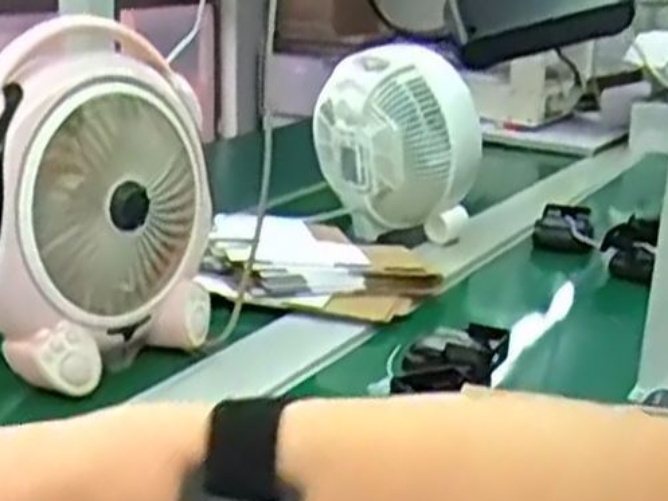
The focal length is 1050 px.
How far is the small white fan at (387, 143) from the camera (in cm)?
129.2
